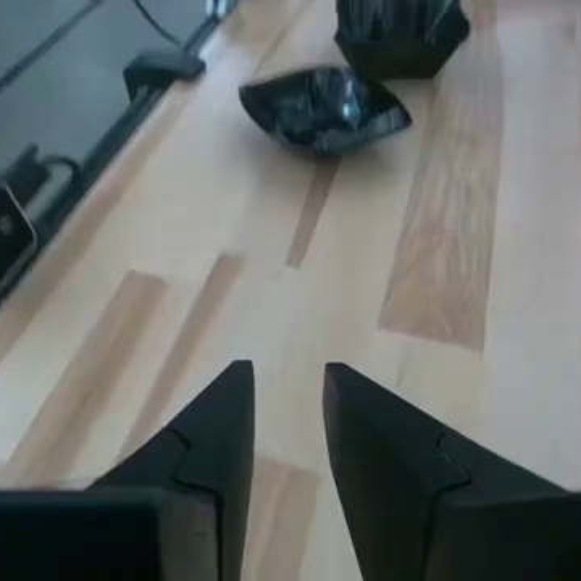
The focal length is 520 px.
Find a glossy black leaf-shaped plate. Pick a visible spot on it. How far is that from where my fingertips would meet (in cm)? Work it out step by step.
Where the fingertips would meet: pixel (289, 385), depth ≈ 10.9 cm
Glossy black leaf-shaped plate: pixel (326, 112), depth ≈ 32.3 cm
Ahead = object depth - fingertip depth = 32.3 - 10.9 = 21.4 cm
Right of the fingertips ≈ 4.4 cm
Down from the fingertips ≈ -13.2 cm
Total distance = sqrt(ahead^2 + right^2 + down^2) = sqrt(21.4^2 + 4.4^2 + (-13.2)^2) = 25.5 cm
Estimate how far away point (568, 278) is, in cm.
24.9
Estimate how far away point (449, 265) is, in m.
0.261
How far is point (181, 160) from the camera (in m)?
0.338
